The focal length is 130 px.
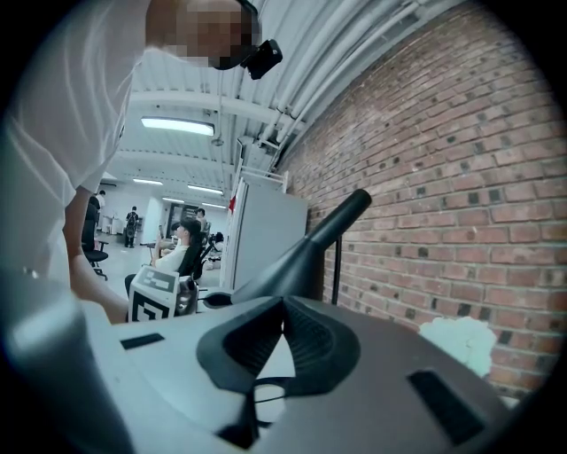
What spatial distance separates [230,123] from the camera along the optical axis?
1762 mm

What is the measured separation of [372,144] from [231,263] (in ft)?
3.658

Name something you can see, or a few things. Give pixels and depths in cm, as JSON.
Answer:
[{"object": "lamp", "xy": [301, 257], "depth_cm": 21.4}]

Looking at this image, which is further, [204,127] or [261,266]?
[204,127]

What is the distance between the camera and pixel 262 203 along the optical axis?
35.86 inches

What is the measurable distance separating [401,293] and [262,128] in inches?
99.31

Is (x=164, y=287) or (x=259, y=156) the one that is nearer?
(x=164, y=287)

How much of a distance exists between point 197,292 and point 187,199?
4275mm

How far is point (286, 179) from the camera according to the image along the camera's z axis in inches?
61.13

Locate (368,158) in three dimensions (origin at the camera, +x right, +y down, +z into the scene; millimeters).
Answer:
(476, -393, 630)

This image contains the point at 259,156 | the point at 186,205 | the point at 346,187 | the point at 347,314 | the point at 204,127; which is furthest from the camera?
the point at 186,205

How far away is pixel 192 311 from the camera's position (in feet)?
0.483

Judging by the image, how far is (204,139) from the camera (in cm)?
210.2

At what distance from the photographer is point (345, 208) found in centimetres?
23.6

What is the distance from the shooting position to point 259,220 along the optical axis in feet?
2.950

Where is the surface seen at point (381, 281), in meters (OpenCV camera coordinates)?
(0.430, 0.235, 0.495)

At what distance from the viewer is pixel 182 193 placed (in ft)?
10.940

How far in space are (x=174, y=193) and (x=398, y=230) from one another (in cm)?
480.7
